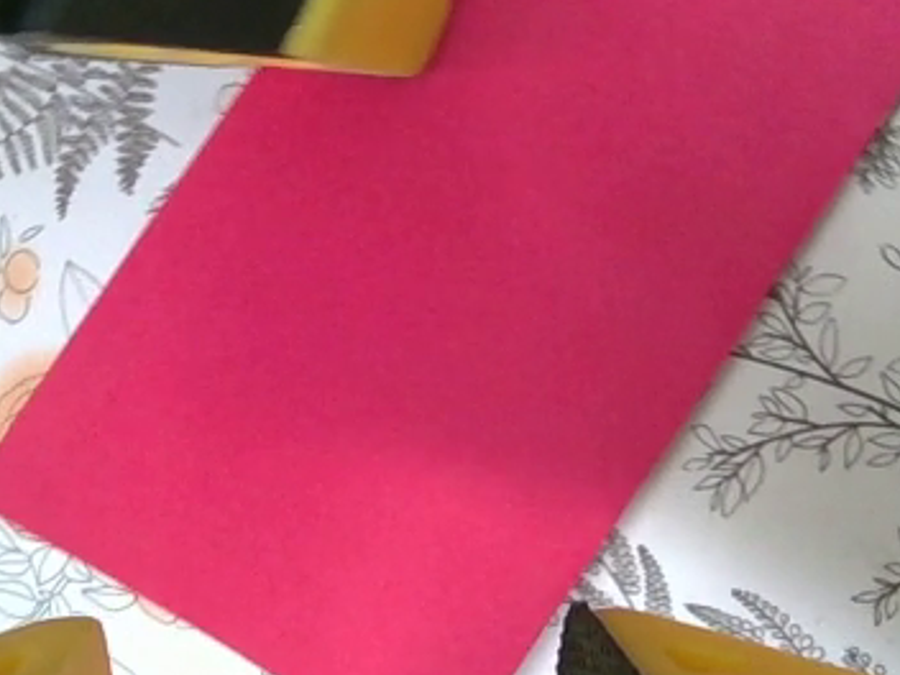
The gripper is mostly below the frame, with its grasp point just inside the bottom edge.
What's the approach-axis offset to the creased magenta-pink paper sheet at [369, 392] from the fingertips? (Unit: inches) Roughly is fine.

Roughly 4 inches.

Are you pointing at the creased magenta-pink paper sheet at [369, 392] closely enough that the miss is under 2 inches? Write 1 for yes and 0 for no.

1

